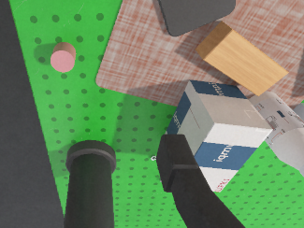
Which object lies further away from the lens, pixel x=273, y=170 or the bottle at pixel x=295, y=140?
1: the bottle at pixel x=295, y=140
2: pixel x=273, y=170
Answer: 2
Which is at a greater distance from the camera, pixel x=49, y=198 or the cylinder at pixel x=62, y=57?
1: the cylinder at pixel x=62, y=57
2: pixel x=49, y=198
Answer: 2
Give me the depth of the block at pixel x=239, y=59.
1: 30.3 cm
2: 43.2 cm
Answer: 1
What is the distance between the camera and the box at pixel x=218, y=129?
1: 28.4 cm
2: 49.5 cm
Answer: 1
